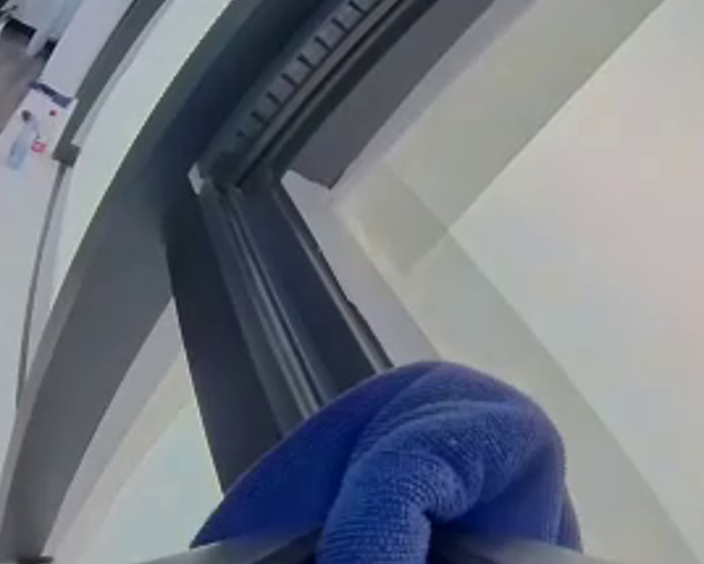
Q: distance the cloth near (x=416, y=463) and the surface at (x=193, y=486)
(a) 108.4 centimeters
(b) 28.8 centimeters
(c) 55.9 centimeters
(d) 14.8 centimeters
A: (b) 28.8 centimeters
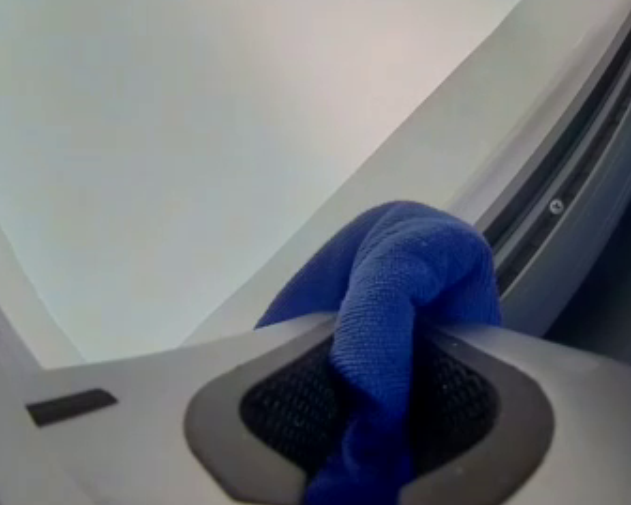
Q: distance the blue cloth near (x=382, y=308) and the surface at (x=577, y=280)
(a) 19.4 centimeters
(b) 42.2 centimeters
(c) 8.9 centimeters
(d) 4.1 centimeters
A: (c) 8.9 centimeters
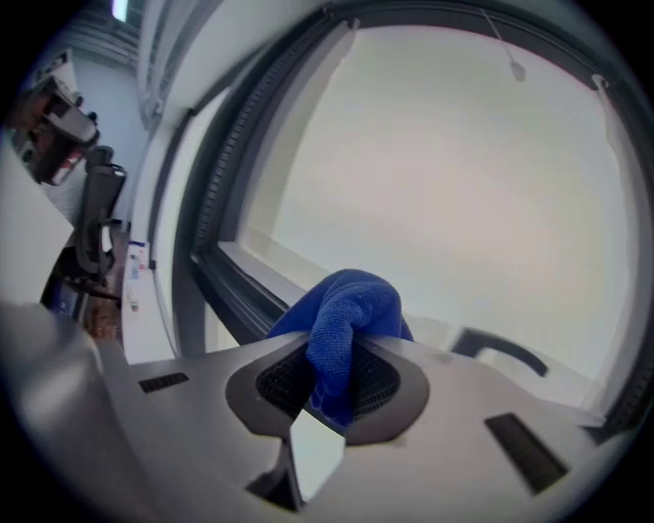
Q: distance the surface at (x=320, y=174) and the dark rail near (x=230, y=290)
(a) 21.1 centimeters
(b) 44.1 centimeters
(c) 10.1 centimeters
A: (a) 21.1 centimeters
